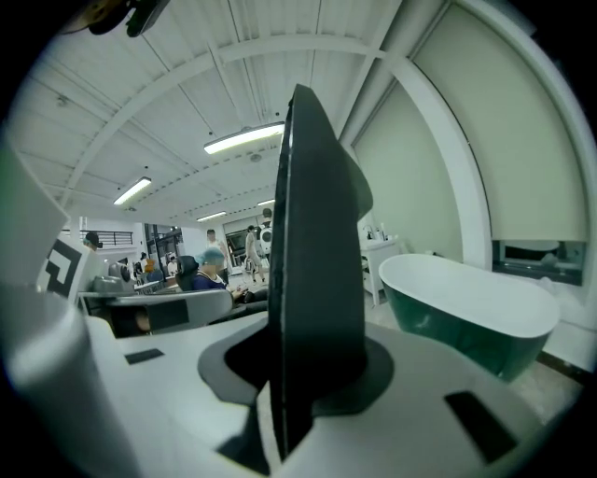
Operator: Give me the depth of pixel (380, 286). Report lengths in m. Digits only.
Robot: 1.55
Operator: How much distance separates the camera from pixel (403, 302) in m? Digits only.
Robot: 0.73
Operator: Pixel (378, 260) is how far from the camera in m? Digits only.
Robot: 1.56
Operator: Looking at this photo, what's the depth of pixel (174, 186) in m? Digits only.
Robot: 2.48
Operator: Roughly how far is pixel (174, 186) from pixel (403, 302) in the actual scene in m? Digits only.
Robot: 4.23
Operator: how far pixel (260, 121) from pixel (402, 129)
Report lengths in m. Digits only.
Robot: 1.91
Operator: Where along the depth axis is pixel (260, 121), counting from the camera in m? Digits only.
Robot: 1.70
